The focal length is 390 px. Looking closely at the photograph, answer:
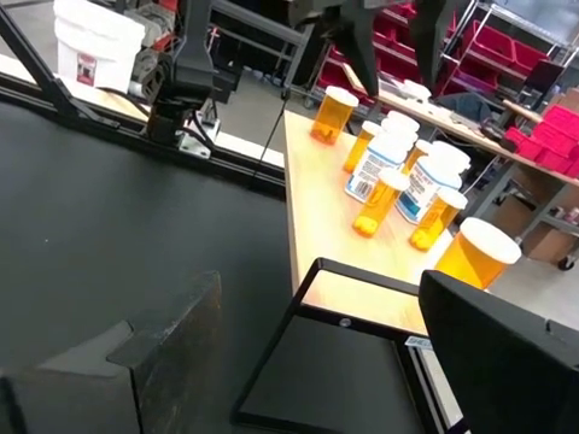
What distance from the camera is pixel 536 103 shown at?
3.85 m

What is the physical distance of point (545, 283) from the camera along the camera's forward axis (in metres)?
2.99

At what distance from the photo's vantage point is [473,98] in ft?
10.13

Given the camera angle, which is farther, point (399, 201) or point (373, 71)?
point (399, 201)

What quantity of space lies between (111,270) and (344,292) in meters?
0.26

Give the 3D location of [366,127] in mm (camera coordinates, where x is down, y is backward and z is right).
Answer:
(-103, -449, 87)

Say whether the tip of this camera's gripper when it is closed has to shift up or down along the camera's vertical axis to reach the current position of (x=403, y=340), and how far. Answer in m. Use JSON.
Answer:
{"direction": "down", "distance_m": 0.068}

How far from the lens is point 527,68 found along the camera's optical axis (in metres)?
4.03

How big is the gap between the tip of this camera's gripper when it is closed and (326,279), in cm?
17.9

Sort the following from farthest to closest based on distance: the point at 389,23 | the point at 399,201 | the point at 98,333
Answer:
the point at 389,23 → the point at 399,201 → the point at 98,333

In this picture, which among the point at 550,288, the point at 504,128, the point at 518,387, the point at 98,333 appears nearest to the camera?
the point at 518,387

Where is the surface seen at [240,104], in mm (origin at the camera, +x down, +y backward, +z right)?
(-1016, -3511, -444)

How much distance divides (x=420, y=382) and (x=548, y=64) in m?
4.38

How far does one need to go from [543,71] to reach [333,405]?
176.28 inches

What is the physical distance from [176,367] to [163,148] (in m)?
0.59

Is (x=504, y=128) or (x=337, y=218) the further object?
(x=504, y=128)

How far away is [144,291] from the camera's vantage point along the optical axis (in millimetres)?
398

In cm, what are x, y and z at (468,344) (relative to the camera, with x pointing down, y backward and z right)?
(2.7, -8.3, 3.8)

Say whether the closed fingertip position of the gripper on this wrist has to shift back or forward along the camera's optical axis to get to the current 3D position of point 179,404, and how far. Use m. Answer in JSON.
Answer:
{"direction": "back", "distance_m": 0.034}

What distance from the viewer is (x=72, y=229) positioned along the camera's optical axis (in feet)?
1.39

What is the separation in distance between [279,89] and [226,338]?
13.854 feet

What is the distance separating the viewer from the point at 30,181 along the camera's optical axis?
1.498ft

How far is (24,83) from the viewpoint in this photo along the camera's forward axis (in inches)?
23.43

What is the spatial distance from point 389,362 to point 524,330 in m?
0.42

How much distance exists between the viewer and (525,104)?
12.808ft

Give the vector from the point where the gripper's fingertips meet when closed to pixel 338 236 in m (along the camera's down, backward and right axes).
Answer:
(-0.001, -0.233, 0.034)

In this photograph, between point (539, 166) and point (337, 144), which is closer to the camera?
point (337, 144)
